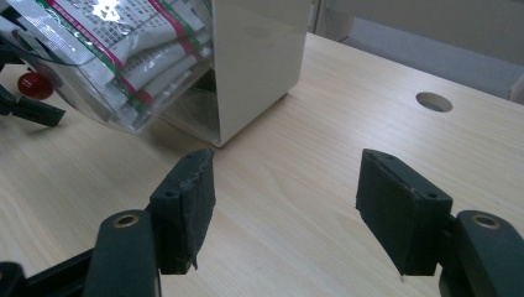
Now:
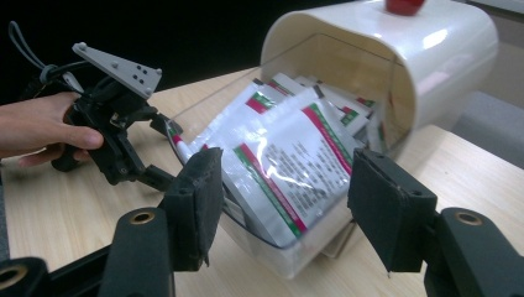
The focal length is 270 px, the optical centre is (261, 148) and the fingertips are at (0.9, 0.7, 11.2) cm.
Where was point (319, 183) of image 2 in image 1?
[126, 20]
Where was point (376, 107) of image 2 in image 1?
out of view
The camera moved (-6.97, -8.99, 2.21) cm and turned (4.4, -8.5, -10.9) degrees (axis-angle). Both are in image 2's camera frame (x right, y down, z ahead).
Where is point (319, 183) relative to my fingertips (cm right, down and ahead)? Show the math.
In image 1: (126, 20)
Lens distortion: small
Corrected for the turn = (126, 20) rotated by (-4.4, 8.5, 10.9) degrees = (198, 33)
Shift in y = 33 − 183 = -150 px
Pixels from centre = 33 − 148 = -115 px
Depth = (focal length × move down − pixels from centre × move ahead) / shift = (270 × (-8.99) − (-115) × 2.21) / (-150) = (-2427.3 − (-254.15)) / (-150) = -2173.15 / (-150) = 14.5 cm
Right of the camera = (x − centre x) × depth / focal length = (319 − 261) × 14.5 / 270 = 3.1 cm
Down from the camera = (y − centre y) × depth / focal length = (183 − 148) × 14.5 / 270 = 1.9 cm
Offset = (right, down, depth) − fingertips = (3.1, 1.9, 14.5) − (0.9, 0.7, 11.2) = (2.2, 1.2, 3.3) cm
Is that point where the fingertips would close? no
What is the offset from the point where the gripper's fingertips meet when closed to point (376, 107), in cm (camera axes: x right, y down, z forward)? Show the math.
In image 1: out of view, so can't triangulate
Depth ≈ 16.3 cm
Right of the camera = (x − centre x) × depth / focal length = (376 − 261) × 16.3 / 270 = 6.9 cm
Down from the camera = (y − centre y) × depth / focal length = (107 − 148) × 16.3 / 270 = -2.5 cm
Offset = (right, down, depth) − fingertips = (6.9, -2.5, 16.3) − (0.9, 0.7, 11.2) = (6.0, -3.2, 5.1) cm
Is that point where the fingertips would close? no
